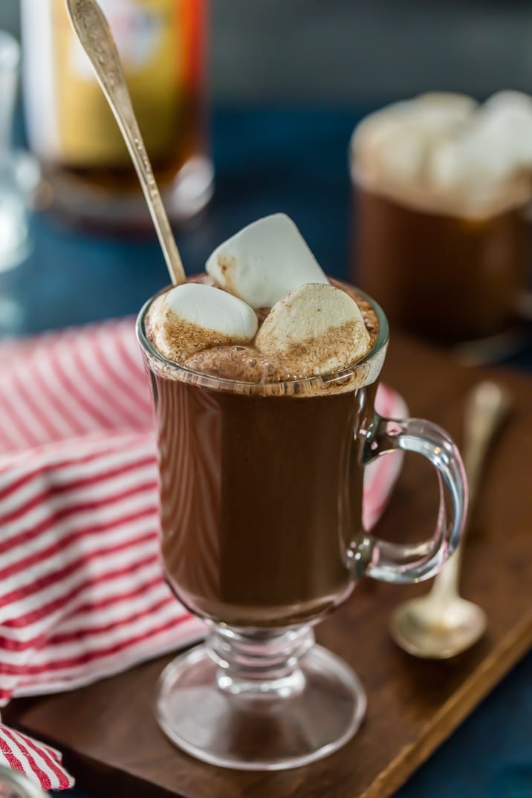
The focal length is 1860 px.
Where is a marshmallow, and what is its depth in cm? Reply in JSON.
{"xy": [264, 262], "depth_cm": 56.6}
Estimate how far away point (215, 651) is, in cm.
62.5
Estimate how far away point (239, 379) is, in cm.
53.7
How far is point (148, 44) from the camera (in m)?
0.943
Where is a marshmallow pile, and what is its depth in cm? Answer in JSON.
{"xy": [269, 292], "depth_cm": 56.7}
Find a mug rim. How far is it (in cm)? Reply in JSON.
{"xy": [276, 385], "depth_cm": 53.5}
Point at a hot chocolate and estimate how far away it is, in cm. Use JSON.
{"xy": [272, 494], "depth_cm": 55.8}
